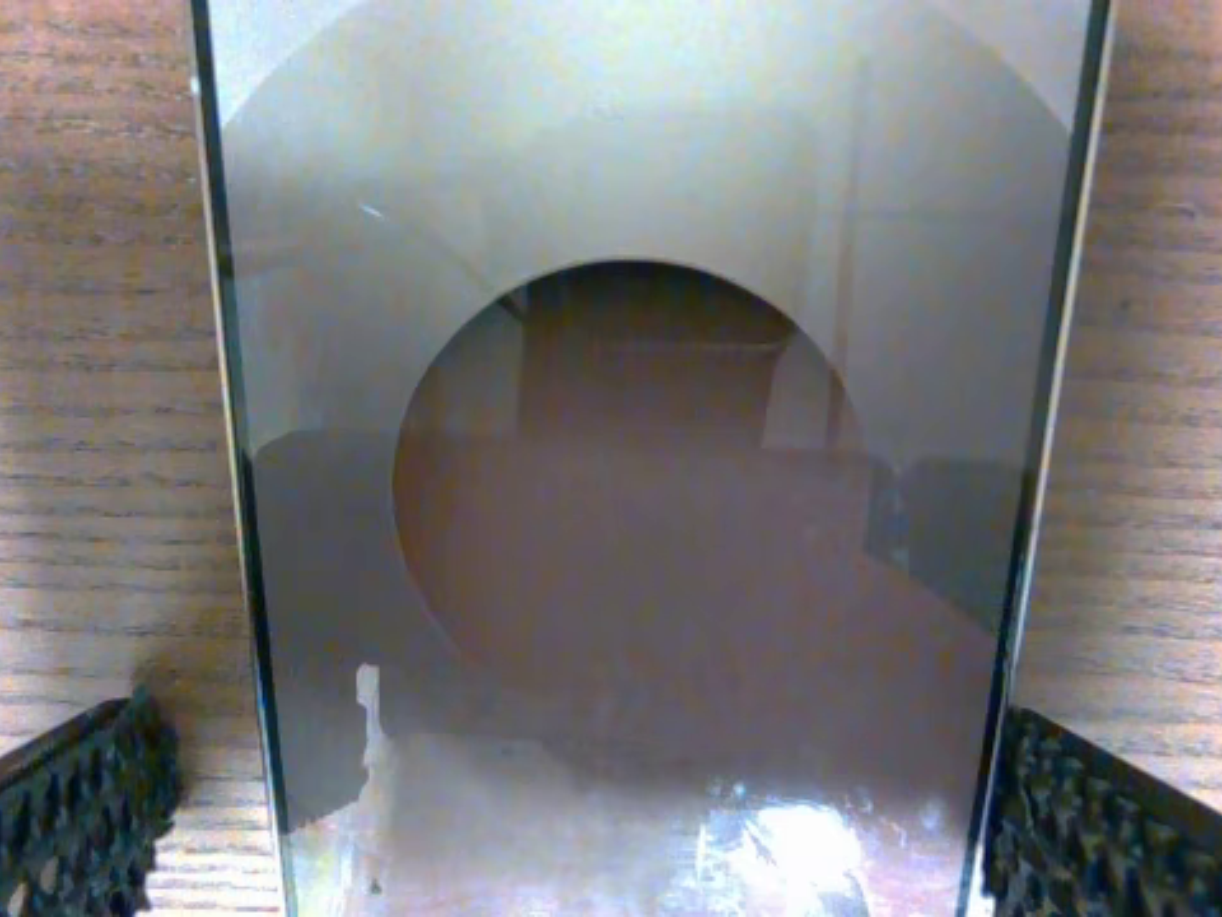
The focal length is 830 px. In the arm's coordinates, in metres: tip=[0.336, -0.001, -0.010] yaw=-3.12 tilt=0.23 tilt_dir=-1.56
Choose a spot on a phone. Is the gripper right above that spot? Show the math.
Phone: at (647, 243)
Spot straight below the gripper: (580, 752)
Error right in the picture ≈ 0.005 m
Error up in the picture ≈ 0.057 m
Picture right, in the arm's axes = (cos(yaw), sin(yaw)) = (cos(-3.12), sin(-3.12)) = (-1.000, -0.022)
Picture up, in the arm's axes = (-sin(yaw), cos(yaw)) = (0.022, -1.000)
Move = error right * picture right + error up * picture up = 0.005 * (-1.000, -0.022) + 0.057 * (0.022, -1.000) = (-0.004, -0.057) m
Goal = tip + move = (0.336, -0.001) + (-0.004, -0.057) = (0.332, -0.058) m
Distance to move = sqrt((-0.004)^2 + (-0.057)^2) = 0.057 m
Lined up (within 0.02 m)? 0.057 >= 0.02, so no
